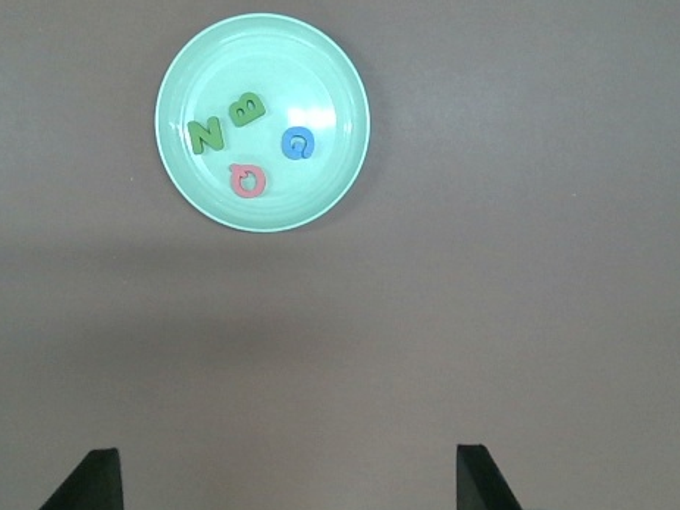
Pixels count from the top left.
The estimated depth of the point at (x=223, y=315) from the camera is 0.572 meters.
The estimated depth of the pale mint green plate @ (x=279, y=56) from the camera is 0.530 meters.
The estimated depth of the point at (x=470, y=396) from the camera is 0.588 meters.
